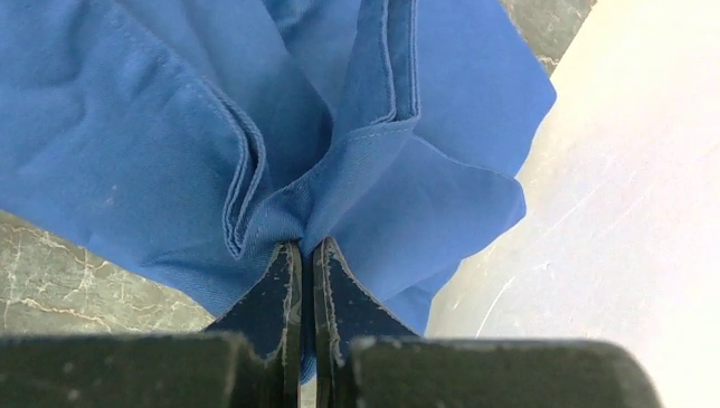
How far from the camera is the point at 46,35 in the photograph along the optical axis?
7.85 inches

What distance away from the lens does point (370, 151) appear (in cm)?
16.0

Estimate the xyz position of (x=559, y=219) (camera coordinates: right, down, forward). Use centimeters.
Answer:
(17.0, 1.3, 43.3)

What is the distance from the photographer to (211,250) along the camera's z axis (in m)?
0.232

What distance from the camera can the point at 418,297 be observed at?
41.9cm

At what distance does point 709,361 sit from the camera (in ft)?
1.038

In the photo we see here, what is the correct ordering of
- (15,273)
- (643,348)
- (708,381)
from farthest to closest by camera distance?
(643,348) > (708,381) > (15,273)

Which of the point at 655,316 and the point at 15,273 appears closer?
the point at 15,273

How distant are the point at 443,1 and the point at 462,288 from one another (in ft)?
0.816

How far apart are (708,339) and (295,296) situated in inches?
12.95

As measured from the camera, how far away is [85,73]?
0.685ft

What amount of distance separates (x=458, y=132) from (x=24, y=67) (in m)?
0.305

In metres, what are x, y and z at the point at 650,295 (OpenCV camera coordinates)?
(0.201, 0.064, 0.357)

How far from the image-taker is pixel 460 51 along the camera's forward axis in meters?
0.384

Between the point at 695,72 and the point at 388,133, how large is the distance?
1.272ft

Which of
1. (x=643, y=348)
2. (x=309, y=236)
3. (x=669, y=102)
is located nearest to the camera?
(x=309, y=236)

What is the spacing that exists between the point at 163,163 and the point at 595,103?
41.0 cm

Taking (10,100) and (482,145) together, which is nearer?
(10,100)

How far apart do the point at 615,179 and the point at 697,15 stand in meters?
0.178

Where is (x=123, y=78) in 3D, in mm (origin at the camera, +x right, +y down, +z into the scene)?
(-110, -58, 214)

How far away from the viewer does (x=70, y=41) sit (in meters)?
0.204

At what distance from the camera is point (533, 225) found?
0.446 m
